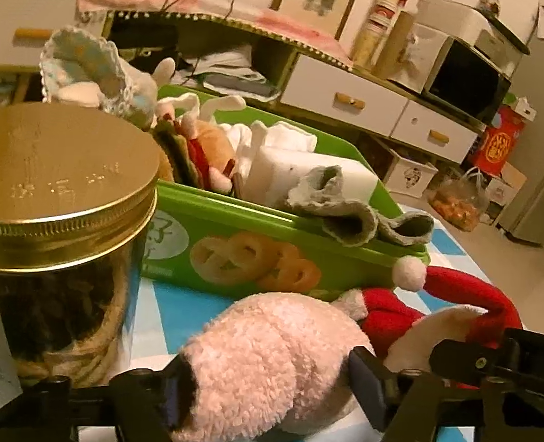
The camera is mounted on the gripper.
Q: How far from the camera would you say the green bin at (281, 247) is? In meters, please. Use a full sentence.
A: Looking through the camera, the green bin at (281, 247) is about 0.210 m away.
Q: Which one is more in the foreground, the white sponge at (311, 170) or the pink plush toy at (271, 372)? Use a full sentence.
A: Of the white sponge at (311, 170) and the pink plush toy at (271, 372), the shallower in depth is the pink plush toy.
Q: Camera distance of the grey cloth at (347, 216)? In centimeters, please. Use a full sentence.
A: From the lens, the grey cloth at (347, 216) is about 19.1 cm away.
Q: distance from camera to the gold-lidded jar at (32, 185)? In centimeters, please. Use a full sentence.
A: Measured from the camera, the gold-lidded jar at (32, 185) is 8.3 cm away.
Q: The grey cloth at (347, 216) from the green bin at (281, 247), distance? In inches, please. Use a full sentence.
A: The real-world distance between the grey cloth at (347, 216) and the green bin at (281, 247) is approximately 1.6 in.
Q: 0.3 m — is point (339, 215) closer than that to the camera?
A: yes
